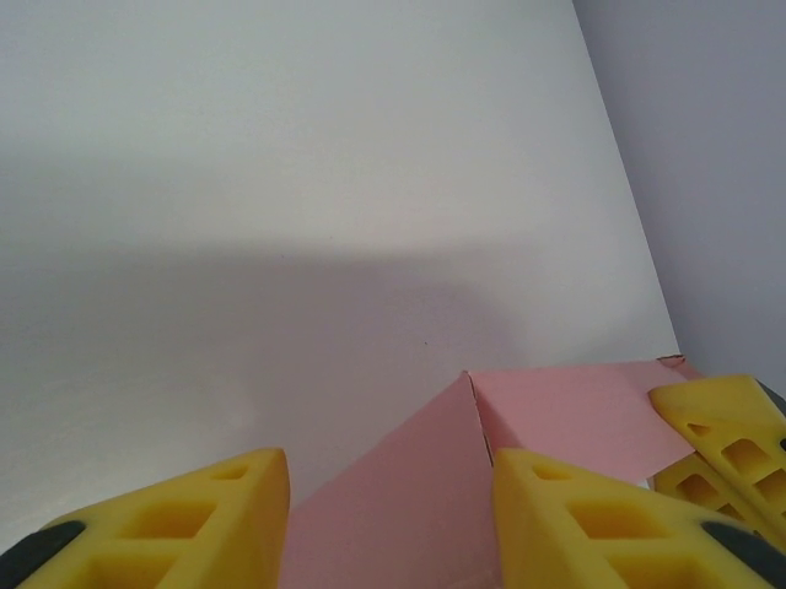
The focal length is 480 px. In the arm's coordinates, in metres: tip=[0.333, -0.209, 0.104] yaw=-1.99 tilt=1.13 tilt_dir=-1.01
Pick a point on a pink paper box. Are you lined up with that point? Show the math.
Pink paper box: at (402, 520)
Going straight down, the gripper lands at: (173, 479)
Error right in the image ≈ 0.025 m
Error up in the image ≈ -0.010 m
Image right, in the arm's axes = (cos(yaw), sin(yaw)) = (cos(-1.99), sin(-1.99)) = (-0.407, -0.913)
Image up, in the arm's axes = (-sin(yaw), cos(yaw)) = (0.913, -0.407)
Move = error right · image right + error up · image up = 0.025 · (-0.407, -0.913) + (-0.010) · (0.913, -0.407) = (-0.019, -0.019) m
New position = tip + move = (0.333, -0.209) + (-0.019, -0.019) = (0.314, -0.228) m
Length of the move = √((-0.019)² + (-0.019)²) = 0.027 m
Lined up (within 0.02 m)? 0.027 ≥ 0.02, so no
